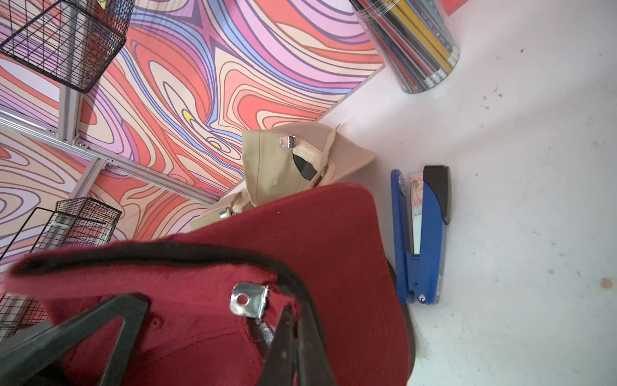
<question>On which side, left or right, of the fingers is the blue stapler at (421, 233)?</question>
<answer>Confirmed: right.</answer>
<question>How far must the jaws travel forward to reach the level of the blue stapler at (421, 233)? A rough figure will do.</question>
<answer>0.14 m along the approach axis.</answer>
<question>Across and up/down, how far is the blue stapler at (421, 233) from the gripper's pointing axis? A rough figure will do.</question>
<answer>It's 0.14 m to the right and 0.06 m down.</answer>
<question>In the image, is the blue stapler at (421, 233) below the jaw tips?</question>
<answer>No.</answer>
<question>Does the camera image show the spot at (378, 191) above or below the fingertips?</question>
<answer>In the camera image, the spot at (378, 191) is above the fingertips.</answer>
